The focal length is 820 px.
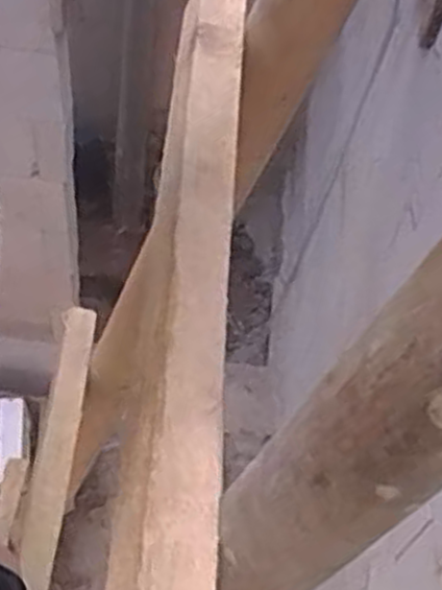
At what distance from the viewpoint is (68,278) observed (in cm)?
233.8

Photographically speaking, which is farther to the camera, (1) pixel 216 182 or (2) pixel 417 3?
(2) pixel 417 3

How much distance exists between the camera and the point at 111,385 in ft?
2.994

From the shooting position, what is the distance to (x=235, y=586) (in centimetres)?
35.7

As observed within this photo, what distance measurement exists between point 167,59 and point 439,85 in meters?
1.598

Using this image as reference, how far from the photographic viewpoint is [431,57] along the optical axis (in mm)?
1445

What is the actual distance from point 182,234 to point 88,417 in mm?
503

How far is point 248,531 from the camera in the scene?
33.1 cm

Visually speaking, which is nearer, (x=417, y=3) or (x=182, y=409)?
(x=182, y=409)

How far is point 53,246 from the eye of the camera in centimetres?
215.8

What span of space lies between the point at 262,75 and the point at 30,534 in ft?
1.645

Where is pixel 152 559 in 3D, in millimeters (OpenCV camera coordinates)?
(-28, 107, 341)

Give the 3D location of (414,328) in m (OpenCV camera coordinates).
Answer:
(0.055, 0.009, 0.237)

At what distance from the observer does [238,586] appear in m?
0.354

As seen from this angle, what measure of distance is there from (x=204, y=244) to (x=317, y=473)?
18.3cm

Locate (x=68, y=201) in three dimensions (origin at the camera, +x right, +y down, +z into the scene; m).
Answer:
(-0.395, -0.243, 2.103)

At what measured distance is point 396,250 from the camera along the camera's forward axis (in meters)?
1.618

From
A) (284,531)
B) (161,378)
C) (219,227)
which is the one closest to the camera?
(284,531)

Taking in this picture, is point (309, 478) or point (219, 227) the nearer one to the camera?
point (309, 478)

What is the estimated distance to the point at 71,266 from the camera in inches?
91.65

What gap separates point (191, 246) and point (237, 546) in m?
0.163

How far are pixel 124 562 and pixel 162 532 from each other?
0.025m

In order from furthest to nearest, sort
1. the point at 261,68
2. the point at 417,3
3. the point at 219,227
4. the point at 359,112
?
the point at 359,112, the point at 417,3, the point at 261,68, the point at 219,227
